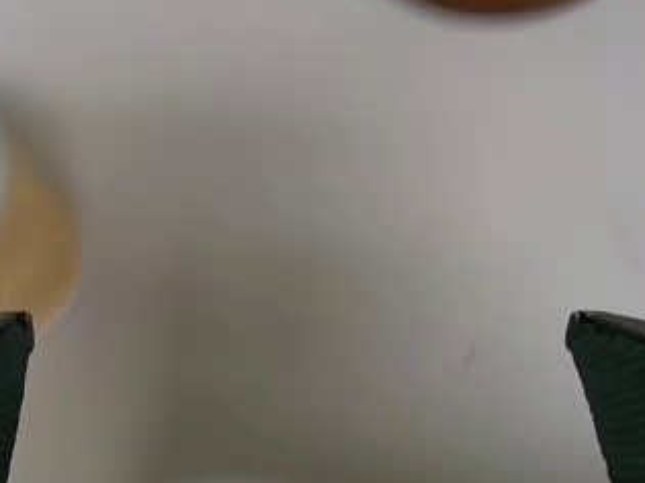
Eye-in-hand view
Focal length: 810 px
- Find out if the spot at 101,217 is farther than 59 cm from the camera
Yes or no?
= no
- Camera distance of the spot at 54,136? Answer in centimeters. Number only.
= 29.0
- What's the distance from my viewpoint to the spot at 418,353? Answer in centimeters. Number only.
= 23.9
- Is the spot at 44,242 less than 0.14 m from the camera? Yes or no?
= no
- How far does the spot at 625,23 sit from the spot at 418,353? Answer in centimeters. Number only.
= 12.5
